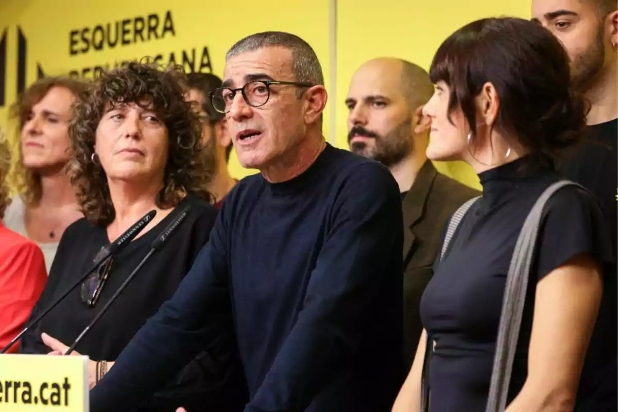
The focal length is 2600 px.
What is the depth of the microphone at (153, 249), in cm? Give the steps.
Edge pixels: (190, 206), (66, 352)
Physical size across the view ≈ 34.4 cm
Size in pixels = √((190 - 66)² + (352 - 206)²) = 192 px
Depth = focal length × physical size / size in pixels = 2600 × 34.4 / 192 = 465.8 cm
